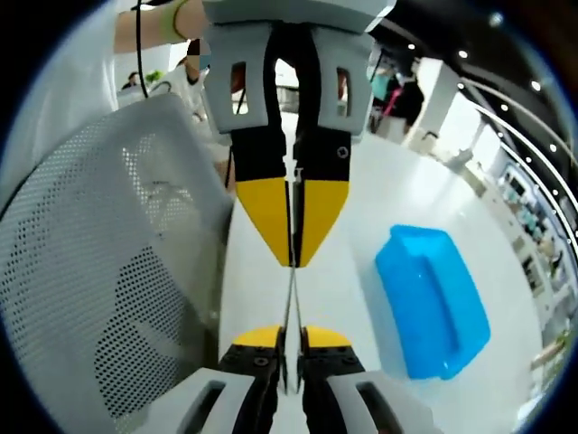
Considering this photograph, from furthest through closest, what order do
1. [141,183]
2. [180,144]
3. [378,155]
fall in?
[378,155]
[180,144]
[141,183]

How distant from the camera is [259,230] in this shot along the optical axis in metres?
0.092

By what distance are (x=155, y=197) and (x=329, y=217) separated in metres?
0.150

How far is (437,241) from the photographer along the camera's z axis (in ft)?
0.720

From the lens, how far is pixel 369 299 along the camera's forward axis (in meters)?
0.184

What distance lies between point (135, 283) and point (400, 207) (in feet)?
1.329

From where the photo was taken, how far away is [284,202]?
0.086m

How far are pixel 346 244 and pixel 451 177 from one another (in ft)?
2.942

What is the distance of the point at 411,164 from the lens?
553 mm

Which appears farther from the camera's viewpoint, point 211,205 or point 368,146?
point 368,146

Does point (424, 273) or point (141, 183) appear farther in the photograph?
point (424, 273)

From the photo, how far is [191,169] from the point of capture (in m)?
0.178

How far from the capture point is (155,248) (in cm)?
13.7

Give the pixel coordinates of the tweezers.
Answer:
(291, 293)

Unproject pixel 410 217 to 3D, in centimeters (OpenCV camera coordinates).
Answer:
(22.4, -2.9, 31.0)

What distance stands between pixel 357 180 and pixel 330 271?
0.224m

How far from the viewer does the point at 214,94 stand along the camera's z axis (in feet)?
0.212

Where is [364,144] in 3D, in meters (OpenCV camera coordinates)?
(0.236, -0.286, 0.540)
